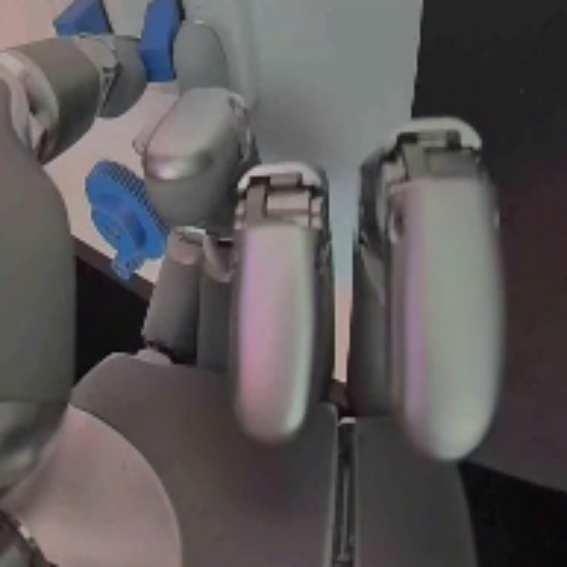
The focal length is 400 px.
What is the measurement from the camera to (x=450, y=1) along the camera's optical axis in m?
0.095

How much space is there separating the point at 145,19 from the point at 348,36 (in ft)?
0.210

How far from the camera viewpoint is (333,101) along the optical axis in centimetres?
12.9

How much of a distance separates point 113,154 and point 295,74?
0.424ft

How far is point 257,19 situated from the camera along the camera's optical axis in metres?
0.116

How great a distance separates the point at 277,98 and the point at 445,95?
0.057 metres

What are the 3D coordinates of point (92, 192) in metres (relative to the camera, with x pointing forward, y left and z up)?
(0.218, 0.112, 0.041)

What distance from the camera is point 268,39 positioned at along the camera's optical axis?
0.393 feet

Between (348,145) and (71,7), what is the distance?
0.109m

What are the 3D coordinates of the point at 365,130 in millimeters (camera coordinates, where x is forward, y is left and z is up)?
(133, -29, 39)

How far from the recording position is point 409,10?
10.0cm

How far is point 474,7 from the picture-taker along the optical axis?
9.4cm

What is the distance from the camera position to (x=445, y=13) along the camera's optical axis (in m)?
0.097

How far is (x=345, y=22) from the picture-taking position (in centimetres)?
10.8

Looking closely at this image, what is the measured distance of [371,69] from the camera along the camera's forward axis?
0.116 m

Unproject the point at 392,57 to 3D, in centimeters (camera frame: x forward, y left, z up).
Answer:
(11.1, -3.5, 4.9)
